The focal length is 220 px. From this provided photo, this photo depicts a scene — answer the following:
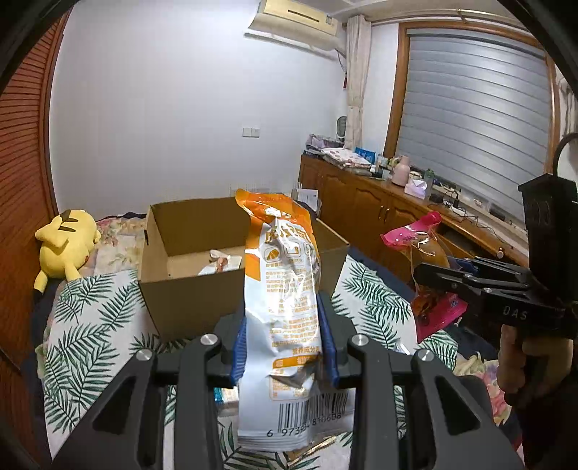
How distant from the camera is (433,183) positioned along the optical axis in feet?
4.757

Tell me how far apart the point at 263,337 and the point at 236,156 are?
83.26 inches

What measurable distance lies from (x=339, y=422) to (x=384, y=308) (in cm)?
36.8

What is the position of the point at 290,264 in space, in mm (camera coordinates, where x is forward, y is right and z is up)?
(127, 2, -14)

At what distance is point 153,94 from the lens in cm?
128.3

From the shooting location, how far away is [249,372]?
0.286 ft

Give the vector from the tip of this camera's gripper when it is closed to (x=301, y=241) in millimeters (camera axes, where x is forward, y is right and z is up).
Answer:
(9, 9, 34)

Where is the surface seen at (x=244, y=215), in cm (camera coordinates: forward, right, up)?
(49.3, -9.7, 5.5)

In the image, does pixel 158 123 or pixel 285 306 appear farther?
pixel 158 123

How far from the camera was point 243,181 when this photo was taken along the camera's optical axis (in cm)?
215.0

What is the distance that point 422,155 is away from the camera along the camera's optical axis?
154.0cm

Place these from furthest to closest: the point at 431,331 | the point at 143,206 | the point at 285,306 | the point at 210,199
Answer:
the point at 143,206, the point at 210,199, the point at 431,331, the point at 285,306

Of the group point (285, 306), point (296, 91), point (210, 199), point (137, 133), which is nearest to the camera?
point (285, 306)

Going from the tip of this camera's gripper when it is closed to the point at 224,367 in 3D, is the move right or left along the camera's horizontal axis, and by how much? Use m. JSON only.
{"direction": "left", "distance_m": 0.023}

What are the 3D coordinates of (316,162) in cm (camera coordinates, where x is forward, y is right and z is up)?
(210.1, 29.3, 77.4)

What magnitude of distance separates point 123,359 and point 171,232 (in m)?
0.280

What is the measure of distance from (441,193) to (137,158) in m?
2.515

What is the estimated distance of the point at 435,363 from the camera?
61 mm

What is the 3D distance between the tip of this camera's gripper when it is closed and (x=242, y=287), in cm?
16.0

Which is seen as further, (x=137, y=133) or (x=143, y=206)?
(x=143, y=206)

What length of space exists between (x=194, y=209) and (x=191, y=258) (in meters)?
0.108

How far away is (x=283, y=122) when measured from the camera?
200.8cm

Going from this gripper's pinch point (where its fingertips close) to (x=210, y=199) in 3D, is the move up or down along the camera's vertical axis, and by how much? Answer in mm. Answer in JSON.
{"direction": "up", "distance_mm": 119}

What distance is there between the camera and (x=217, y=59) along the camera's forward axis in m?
1.375

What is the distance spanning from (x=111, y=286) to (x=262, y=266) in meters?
0.399

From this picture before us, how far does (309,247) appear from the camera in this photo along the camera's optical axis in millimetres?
140
